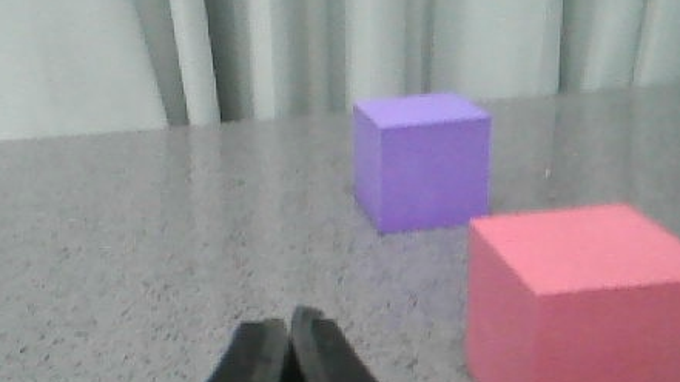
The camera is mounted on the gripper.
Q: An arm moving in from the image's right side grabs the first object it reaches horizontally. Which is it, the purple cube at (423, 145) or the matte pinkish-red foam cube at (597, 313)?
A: the matte pinkish-red foam cube
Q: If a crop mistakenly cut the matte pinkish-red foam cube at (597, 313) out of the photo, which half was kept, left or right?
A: left
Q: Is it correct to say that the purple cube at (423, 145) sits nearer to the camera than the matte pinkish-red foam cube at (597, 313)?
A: no
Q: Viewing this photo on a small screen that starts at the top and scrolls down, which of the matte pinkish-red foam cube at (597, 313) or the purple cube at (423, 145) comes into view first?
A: the purple cube
